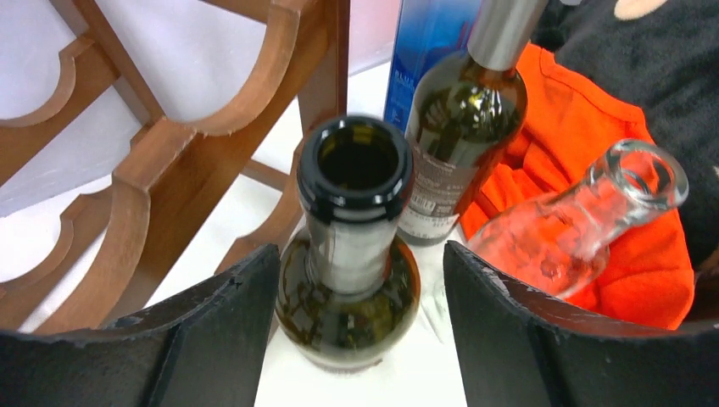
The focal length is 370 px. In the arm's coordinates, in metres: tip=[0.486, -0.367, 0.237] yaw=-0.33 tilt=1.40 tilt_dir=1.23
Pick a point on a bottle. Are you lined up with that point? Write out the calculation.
Bottle: at (348, 296)
Where the gripper would land if it went straight down: (360, 250)
Offset right in the image ≈ -0.005 m
Offset up in the image ≈ -0.019 m
Image right, in the arm's axes = (cos(yaw), sin(yaw)) = (cos(-0.33), sin(-0.33)) = (0.946, -0.324)
Image up, in the arm's axes = (-sin(yaw), cos(yaw)) = (0.324, 0.946)
Move = offset right · image right + offset up · image up = -0.005 · (0.946, -0.324) + (-0.019) · (0.324, 0.946) = (-0.011, -0.016) m
Goal = tip + move = (0.486, -0.367) + (-0.011, -0.016) = (0.475, -0.383) m
Distance to move = √((-0.011)² + (-0.016)²) = 0.019 m
Lined up (within 0.02 m)? 0.019 < 0.02, so yes
